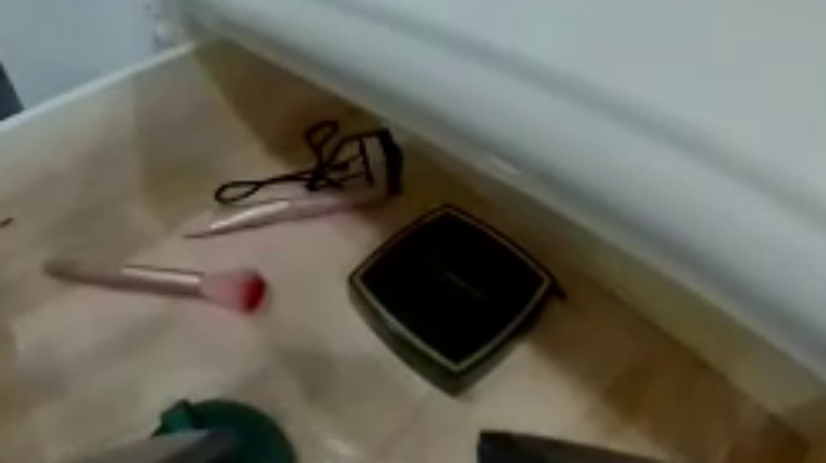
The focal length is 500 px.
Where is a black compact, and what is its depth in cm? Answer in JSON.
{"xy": [451, 290], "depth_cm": 19.6}
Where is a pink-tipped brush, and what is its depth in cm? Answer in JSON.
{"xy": [156, 283], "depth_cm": 22.0}
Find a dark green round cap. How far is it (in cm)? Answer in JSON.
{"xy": [270, 457], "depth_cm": 16.4}
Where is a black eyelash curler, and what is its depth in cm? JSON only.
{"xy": [327, 152], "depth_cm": 27.7}
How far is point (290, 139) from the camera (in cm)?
28.4
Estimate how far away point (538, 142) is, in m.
0.089
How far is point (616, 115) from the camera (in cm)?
8.5
